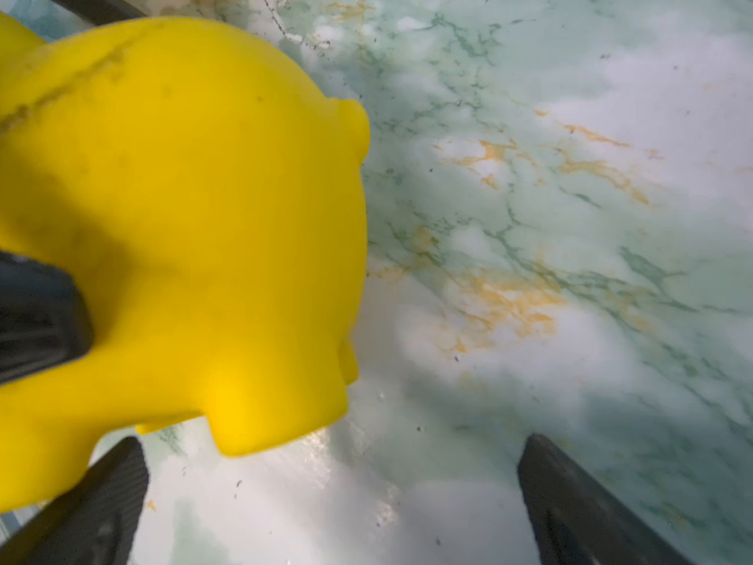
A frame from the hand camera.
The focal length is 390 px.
Operator: If I wanted my jaws lined up with the yellow piggy bank located at 145,153, how far would I slide sideways?
a: right: 0.03 m
b: left: 0.03 m
Robot: b
Operator: My hand camera: how far up or down to the yellow piggy bank located at 145,153 from my aim?
a: down: 0.07 m
b: up: 0.07 m
Robot: b
